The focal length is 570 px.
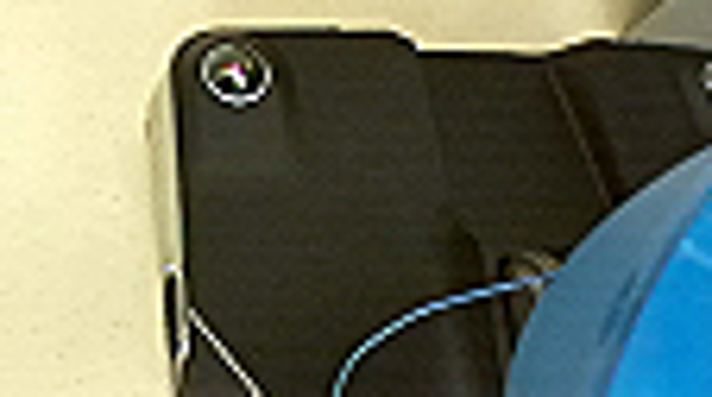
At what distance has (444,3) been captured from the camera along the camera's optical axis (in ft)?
2.84

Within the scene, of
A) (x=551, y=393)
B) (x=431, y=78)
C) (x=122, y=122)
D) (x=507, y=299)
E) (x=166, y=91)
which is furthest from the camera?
(x=122, y=122)

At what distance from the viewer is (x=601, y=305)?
0.433 ft

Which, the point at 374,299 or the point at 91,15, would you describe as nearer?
the point at 374,299

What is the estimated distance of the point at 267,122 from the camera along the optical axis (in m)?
0.48

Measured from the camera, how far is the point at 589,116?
587 mm

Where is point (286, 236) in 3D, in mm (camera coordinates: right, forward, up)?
(-53, 445, -29)

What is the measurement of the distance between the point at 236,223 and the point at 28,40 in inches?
20.00

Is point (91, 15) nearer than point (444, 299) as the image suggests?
No

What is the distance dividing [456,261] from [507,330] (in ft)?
0.23

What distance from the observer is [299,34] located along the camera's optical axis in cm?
52.0

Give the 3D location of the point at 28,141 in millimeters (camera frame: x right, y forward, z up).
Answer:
(-395, 731, 68)

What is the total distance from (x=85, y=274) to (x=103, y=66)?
0.28 metres

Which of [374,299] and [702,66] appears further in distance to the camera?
[702,66]

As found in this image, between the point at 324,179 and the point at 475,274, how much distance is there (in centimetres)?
14.3

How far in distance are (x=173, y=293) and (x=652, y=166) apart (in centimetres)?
47.0

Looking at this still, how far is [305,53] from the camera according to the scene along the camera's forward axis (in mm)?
512

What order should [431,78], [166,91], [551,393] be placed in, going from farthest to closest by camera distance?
[431,78]
[166,91]
[551,393]

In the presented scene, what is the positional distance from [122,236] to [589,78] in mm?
567

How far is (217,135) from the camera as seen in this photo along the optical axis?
46.7 cm

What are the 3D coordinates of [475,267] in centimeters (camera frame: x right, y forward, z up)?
(9.3, 43.4, -5.4)

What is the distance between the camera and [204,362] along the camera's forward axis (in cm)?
40.7

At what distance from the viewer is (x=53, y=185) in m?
0.72
